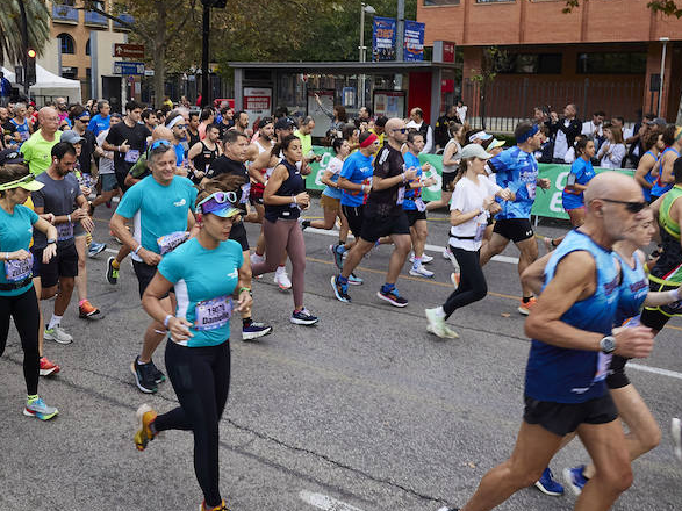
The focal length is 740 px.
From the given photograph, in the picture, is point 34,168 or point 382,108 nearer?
point 34,168

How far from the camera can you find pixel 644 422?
4.10 meters

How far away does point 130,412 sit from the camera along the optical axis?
541cm

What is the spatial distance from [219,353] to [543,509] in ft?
6.72

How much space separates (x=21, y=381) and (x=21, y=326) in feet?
4.00

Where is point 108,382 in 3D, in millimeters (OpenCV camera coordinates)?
(-1892, 1008, 5918)

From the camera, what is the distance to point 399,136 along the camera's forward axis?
25.9ft

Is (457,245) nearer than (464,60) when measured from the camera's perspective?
Yes

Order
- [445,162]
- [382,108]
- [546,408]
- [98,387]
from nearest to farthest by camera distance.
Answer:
[546,408] < [98,387] < [445,162] < [382,108]

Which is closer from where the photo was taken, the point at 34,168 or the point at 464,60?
the point at 34,168

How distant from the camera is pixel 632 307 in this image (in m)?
3.86

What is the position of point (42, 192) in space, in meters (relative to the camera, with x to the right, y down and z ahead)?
(-2.63, -0.56, 6.23)

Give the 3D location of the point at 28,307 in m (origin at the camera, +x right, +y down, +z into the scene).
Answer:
(-2.13, 0.34, 4.88)

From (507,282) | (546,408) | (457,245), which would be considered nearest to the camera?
(546,408)

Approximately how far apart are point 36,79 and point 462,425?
1379 inches

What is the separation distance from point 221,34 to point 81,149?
1781 cm

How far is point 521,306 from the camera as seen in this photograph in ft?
27.5

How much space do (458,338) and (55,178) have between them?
4.06 m

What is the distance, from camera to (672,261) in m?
5.75

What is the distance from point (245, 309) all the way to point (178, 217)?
2004mm

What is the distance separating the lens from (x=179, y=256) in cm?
390

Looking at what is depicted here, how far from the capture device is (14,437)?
4947 mm

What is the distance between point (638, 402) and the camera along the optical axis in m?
4.14
